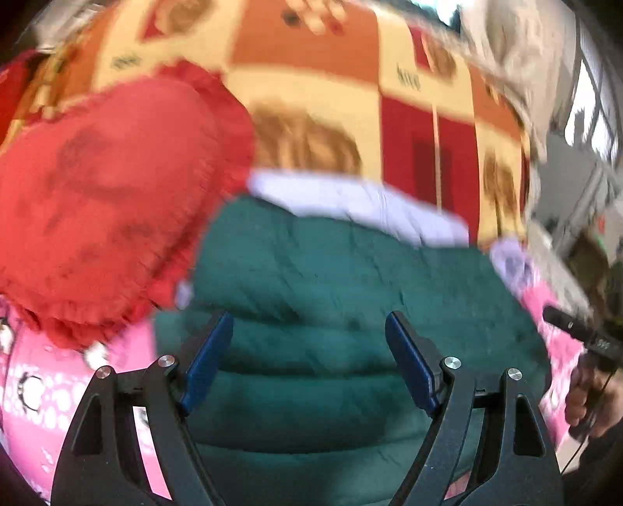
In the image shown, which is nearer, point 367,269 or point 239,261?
point 239,261

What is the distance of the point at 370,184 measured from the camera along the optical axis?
342 mm

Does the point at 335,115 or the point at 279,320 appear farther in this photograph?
the point at 335,115

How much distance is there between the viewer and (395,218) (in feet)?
1.11

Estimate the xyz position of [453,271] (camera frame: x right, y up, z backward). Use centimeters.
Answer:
(17.8, -2.1, -25.5)

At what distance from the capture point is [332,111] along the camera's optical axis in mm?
324

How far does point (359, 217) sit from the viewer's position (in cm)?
31.7

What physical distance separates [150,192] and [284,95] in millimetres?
241

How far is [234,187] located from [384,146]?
25.1cm

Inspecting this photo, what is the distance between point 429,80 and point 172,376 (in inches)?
22.09

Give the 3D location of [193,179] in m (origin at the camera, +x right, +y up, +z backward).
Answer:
(-0.130, 0.085, -0.239)

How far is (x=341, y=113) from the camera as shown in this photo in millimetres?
328

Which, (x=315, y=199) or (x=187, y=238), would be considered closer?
(x=187, y=238)

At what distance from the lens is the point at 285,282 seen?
183 mm

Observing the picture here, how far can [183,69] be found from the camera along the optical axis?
0.829 ft

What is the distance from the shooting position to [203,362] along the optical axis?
0.256 feet

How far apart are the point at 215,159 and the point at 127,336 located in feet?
0.75
